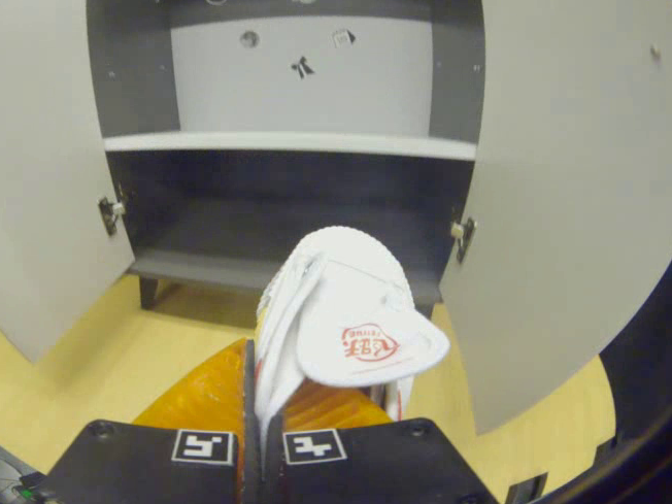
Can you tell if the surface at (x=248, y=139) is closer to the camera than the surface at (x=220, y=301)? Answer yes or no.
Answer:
yes
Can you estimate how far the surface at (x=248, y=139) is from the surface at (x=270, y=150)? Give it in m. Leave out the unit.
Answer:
0.277
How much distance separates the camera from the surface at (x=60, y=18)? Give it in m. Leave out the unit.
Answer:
0.173
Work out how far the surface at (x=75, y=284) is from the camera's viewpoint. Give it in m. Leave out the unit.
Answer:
0.307
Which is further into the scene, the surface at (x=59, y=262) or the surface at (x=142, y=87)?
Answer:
surface at (x=142, y=87)
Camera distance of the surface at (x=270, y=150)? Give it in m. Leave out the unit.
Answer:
0.570
